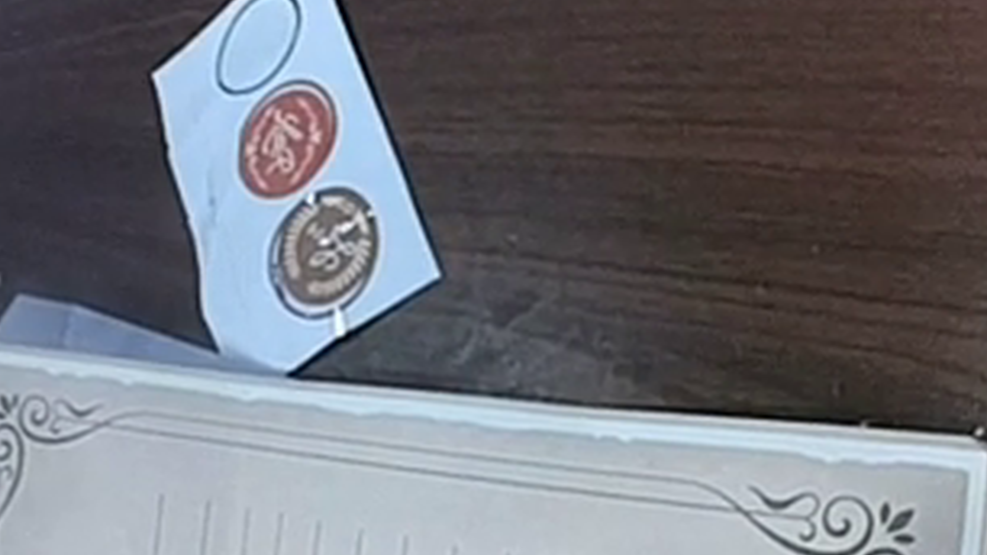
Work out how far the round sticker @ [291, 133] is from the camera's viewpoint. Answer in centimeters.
Around 27.4 centimeters.
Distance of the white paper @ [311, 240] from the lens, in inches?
Around 10.4 inches.
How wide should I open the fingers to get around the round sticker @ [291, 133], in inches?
Around 1.2 inches.
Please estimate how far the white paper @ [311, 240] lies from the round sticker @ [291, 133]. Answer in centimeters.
Around 3.1 centimeters.
